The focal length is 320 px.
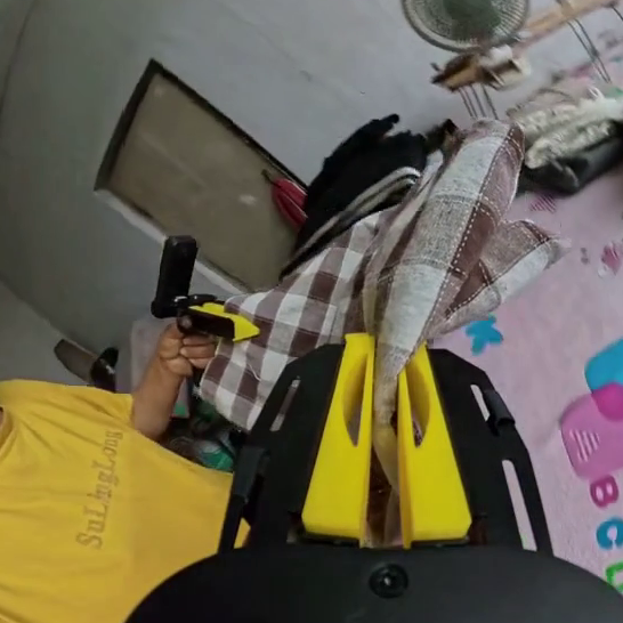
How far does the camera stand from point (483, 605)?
3.1 centimetres

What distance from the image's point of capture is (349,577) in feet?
0.134

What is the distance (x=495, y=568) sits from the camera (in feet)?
0.119

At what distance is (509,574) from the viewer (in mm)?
35
